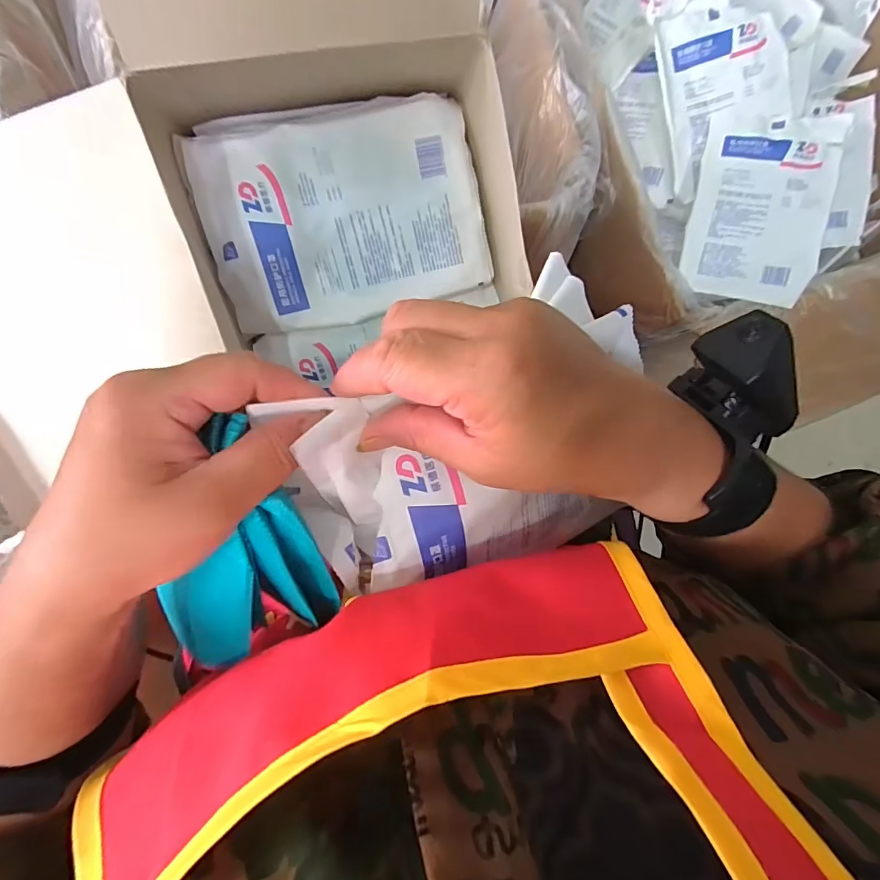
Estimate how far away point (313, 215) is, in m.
0.32
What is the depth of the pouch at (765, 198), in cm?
47.4
